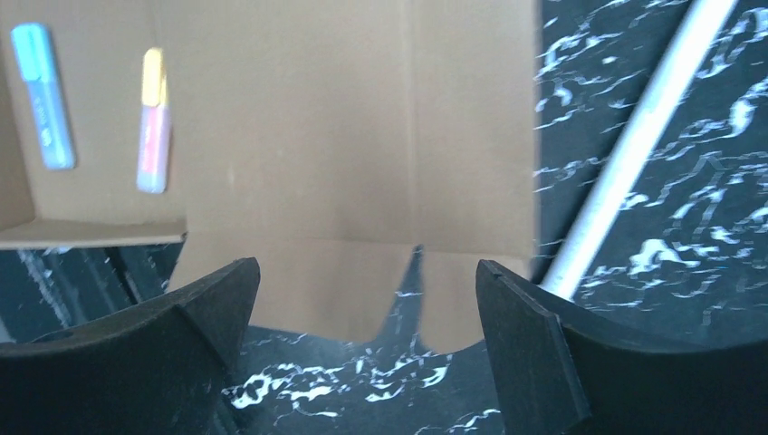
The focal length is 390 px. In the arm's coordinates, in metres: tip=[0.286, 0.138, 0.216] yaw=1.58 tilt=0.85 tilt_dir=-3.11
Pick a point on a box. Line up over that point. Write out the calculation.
Box: at (294, 147)
Spot straight below the gripper: (379, 235)
Gap right in the picture ≈ -0.047 m
Gap up in the picture ≈ 0.061 m
Picture right, in the arm's axes = (cos(yaw), sin(yaw)) = (cos(1.58), sin(1.58)) = (-0.009, 1.000)
Picture up, in the arm's axes = (-sin(yaw), cos(yaw)) = (-1.000, -0.009)
Move = gap right × picture right + gap up × picture up = -0.047 × (-0.009, 1.000) + 0.061 × (-1.000, -0.009) = (-0.061, -0.048) m
Goal = tip + move = (0.286, 0.138) + (-0.061, -0.048) = (0.225, 0.090) m
Distance to move = √((-0.061)² + (-0.048)²) = 0.078 m
Already lined up (within 0.02 m)? 0.078 ≥ 0.02, so no
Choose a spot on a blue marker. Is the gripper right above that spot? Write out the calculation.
Blue marker: at (30, 38)
Spot straight below the gripper: (379, 235)
Gap right in the picture ≈ -0.299 m
Gap up in the picture ≈ 0.174 m
Picture right, in the arm's axes = (cos(yaw), sin(yaw)) = (cos(1.58), sin(1.58)) = (-0.009, 1.000)
Picture up, in the arm's axes = (-sin(yaw), cos(yaw)) = (-1.000, -0.009)
Move = gap right × picture right + gap up × picture up = -0.299 × (-0.009, 1.000) + 0.174 × (-1.000, -0.009) = (-0.171, -0.301) m
Goal = tip + move = (0.286, 0.138) + (-0.171, -0.301) = (0.115, -0.163) m
Distance to move = √((-0.171)² + (-0.301)²) = 0.346 m
Lined up (within 0.02 m)? 0.346 ≥ 0.02, so no
